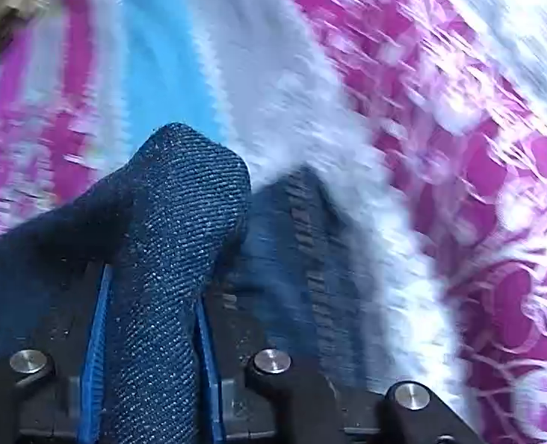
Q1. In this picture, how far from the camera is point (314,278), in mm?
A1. approx. 160 millimeters

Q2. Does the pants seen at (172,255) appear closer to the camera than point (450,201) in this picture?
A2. yep

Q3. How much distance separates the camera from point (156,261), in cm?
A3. approx. 11.1 centimeters

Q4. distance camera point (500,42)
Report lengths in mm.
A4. approx. 160 millimeters

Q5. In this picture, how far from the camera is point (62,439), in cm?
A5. approx. 6.5 centimeters

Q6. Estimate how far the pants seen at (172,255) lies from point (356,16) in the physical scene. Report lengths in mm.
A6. approx. 149 millimeters

